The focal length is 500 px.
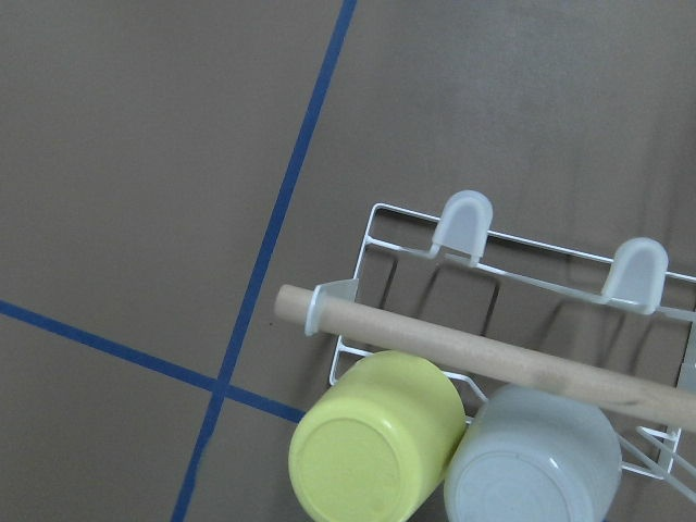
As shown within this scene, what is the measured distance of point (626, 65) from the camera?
13.65 inches

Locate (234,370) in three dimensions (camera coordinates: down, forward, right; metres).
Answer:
(0.082, 0.370, -0.085)

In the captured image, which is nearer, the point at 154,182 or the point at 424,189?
the point at 424,189

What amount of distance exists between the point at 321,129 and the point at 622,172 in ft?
0.697

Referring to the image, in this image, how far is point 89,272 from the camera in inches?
15.18

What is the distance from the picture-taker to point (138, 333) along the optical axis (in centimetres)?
37.9

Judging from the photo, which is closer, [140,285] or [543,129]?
[543,129]

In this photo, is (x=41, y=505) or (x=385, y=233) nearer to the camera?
(x=385, y=233)

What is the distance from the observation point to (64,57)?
1.295ft

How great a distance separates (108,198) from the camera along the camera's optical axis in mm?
386

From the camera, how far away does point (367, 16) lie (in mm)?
369

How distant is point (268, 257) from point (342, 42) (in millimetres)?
167

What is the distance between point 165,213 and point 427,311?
0.208 meters

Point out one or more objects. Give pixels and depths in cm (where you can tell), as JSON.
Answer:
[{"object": "pale grey cup", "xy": [533, 462], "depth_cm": 19.5}, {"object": "yellow cup", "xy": [375, 446], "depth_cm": 20.0}, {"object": "white wire rack", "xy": [461, 226]}]

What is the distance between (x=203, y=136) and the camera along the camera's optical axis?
1.245 feet

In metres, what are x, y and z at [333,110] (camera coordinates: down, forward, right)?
(-0.109, 0.369, -0.012)

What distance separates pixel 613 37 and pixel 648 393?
0.909 feet

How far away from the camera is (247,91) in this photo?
0.377 metres
